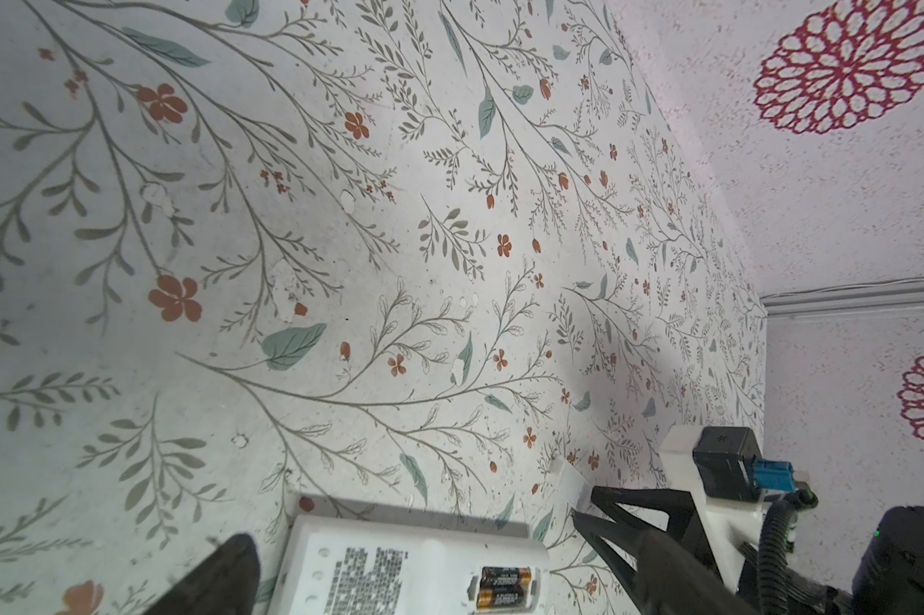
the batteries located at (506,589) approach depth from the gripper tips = 9.0 centimetres
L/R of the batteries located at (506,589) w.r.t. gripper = right
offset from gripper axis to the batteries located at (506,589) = right 3.5 centimetres, down 15.7 centimetres
